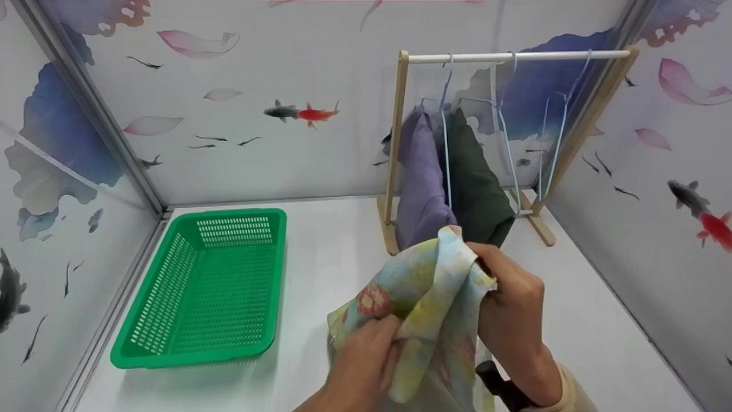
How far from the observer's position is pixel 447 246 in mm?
306

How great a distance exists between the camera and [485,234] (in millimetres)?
602

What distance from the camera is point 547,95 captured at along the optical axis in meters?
0.795

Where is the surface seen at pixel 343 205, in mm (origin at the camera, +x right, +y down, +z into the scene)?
(-52, 0, 904)

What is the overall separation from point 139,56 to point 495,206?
0.806 meters

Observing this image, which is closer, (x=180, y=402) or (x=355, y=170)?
(x=180, y=402)

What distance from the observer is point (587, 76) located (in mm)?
775

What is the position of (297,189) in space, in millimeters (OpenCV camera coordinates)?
(-199, -50, 962)

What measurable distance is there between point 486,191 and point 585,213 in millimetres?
429

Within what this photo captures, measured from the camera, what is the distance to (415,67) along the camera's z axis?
2.484 feet

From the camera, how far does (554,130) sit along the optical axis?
0.879 metres

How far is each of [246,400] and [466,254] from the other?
501 mm

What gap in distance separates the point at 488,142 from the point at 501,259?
2.222 feet

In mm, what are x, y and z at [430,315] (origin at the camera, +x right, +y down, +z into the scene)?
(73, 115, 317)

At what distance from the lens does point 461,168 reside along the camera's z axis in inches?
27.60

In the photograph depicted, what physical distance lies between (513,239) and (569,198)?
0.228 metres

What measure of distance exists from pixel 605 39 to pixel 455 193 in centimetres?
50.4

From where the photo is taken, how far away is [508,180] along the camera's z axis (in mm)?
992

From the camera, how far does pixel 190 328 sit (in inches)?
24.96
